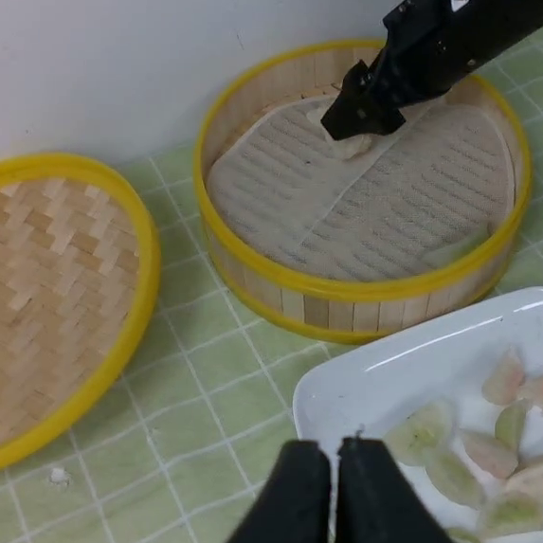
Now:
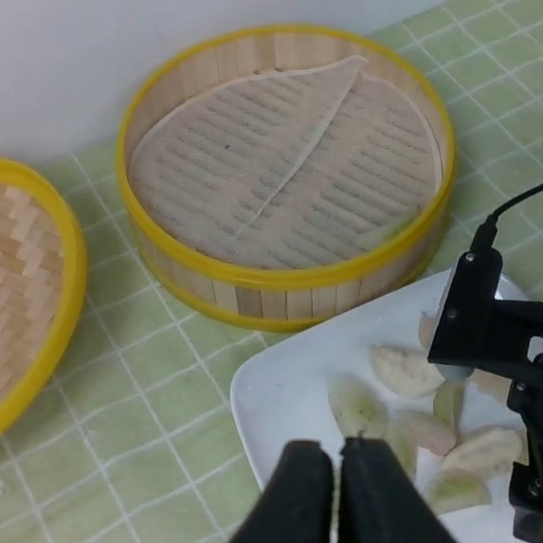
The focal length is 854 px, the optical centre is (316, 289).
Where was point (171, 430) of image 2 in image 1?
[233, 434]
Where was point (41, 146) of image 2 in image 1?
[119, 147]
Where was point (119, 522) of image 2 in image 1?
[178, 522]
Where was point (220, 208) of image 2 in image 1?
[291, 217]
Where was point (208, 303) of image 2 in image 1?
[275, 310]
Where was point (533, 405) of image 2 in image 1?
moved
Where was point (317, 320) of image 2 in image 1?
[383, 334]
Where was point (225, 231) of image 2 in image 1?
[295, 240]
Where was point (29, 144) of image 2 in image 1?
[109, 145]
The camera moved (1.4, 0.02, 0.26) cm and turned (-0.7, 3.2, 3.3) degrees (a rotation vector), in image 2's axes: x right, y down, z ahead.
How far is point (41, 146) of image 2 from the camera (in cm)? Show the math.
Match in image 1: (119, 147)
Lens distortion: small
Without the rotation = (119, 147) rotated by (0.7, -3.2, -3.3) degrees = (59, 147)
Parallax in x = 59 − 41 = 18 px
Pixels from centre = 59 − 316 = -257 px
Depth = (focal length × move right − pixels from centre × move ahead) ÷ parallax = (854 × 1.4 − (-257) × 0.26) ÷ 18 = (1195.6 − (-66.82)) ÷ 18 = 1262.42 ÷ 18 = 70.1 cm
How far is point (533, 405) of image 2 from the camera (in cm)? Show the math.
Match in image 1: it moved, so can't triangulate
Depth by eye ≈ 44.7 cm
